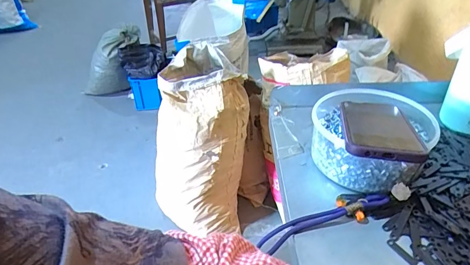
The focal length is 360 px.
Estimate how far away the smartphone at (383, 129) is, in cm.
43.4
